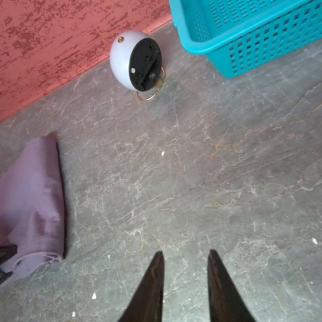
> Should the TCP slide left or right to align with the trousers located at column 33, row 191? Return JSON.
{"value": "left"}
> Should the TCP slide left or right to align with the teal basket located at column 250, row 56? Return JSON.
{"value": "right"}
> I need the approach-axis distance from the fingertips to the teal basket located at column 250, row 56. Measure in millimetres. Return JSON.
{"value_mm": 225}
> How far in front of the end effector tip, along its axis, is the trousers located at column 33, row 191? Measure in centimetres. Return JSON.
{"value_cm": 26.0}
